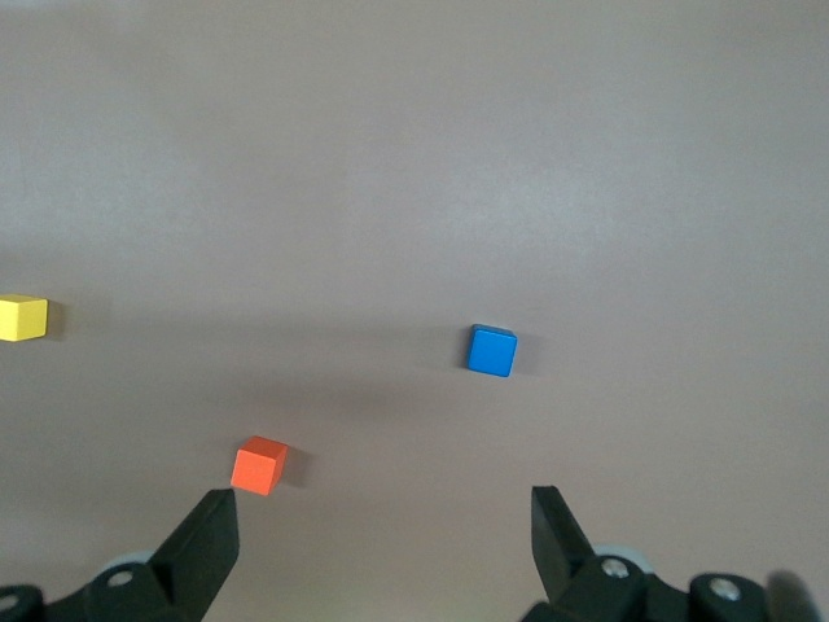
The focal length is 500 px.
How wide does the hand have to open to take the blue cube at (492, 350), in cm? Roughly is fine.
5

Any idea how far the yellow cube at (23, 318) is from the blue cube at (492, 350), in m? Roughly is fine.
0.59

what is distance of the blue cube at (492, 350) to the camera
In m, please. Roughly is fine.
0.59

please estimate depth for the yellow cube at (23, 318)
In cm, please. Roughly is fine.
62

